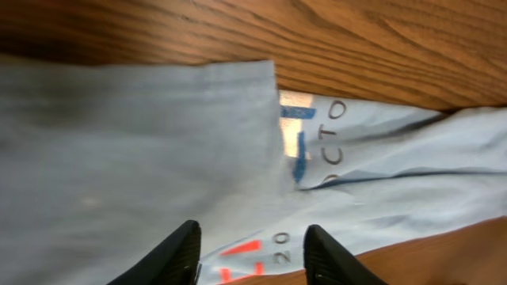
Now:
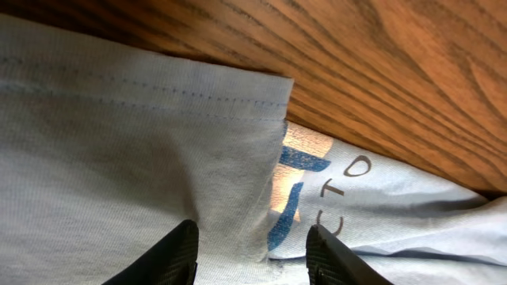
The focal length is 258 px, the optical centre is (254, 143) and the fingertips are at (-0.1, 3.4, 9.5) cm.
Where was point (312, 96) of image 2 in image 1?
[289, 70]
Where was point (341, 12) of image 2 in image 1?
[288, 13]
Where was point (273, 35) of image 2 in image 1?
[253, 38]
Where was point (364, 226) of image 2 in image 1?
[357, 151]
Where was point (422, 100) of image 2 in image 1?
[363, 52]
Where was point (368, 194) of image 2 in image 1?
[354, 129]
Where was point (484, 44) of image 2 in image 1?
[386, 5]
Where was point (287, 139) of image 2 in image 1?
[281, 100]
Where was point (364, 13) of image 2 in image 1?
[302, 10]
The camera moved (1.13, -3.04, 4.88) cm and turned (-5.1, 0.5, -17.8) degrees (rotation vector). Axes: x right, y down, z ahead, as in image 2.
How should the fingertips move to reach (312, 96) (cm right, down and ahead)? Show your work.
Same point in image 1: (289, 70)
Lens distortion: small
Corrected for the turn = (289, 70) rotated by (5.1, -0.5, 17.8) degrees = (312, 59)
Disparity in y = 59 − 96 = -37 px
Pixels from centre = 59 − 143 = -84 px
Depth = (focal length × move down − pixels from centre × move ahead) ÷ disparity = (258 × (-3.04) − (-84) × 4.88) ÷ (-37) = (-784.32 − (-409.92)) ÷ (-37) = -374.4 ÷ (-37) = 10.1 cm
Right of the camera = (x − centre x) × depth ÷ focal length = (312 − 254) × 10.1 ÷ 258 = 2.3 cm
Down from the camera = (y − centre y) × depth ÷ focal length = (96 − 143) × 10.1 ÷ 258 = -1.8 cm
Offset = (right, down, depth) − fingertips = (2.3, -1.8, 10.1) − (-0.1, 3.4, 9.5) = (2.4, -5.2, 0.6) cm
Between the fingers? no
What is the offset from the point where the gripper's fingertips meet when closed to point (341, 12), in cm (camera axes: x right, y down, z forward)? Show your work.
Same point in image 1: (288, 13)
Lens distortion: small
Corrected for the turn = (288, 13) rotated by (5.1, -0.5, 17.8) degrees = (331, 1)
Disparity in y = 1 − 12 = -11 px
Pixels from centre = 1 − 143 = -142 px
Depth = (focal length × move down − pixels from centre × move ahead) ÷ disparity = (258 × (-3.04) − (-142) × 4.88) ÷ (-11) = (-784.32 − (-692.96)) ÷ (-11) = -91.36 ÷ (-11) = 8.3 cm
Right of the camera = (x − centre x) × depth ÷ focal length = (341 − 254) × 8.3 ÷ 258 = 2.8 cm
Down from the camera = (y − centre y) × depth ÷ focal length = (12 − 143) × 8.3 ÷ 258 = -4.2 cm
Offset = (right, down, depth) − fingertips = (2.8, -4.2, 8.3) − (-0.1, 3.4, 9.5) = (2.9, -7.6, -1.2) cm
Between the fingers? no
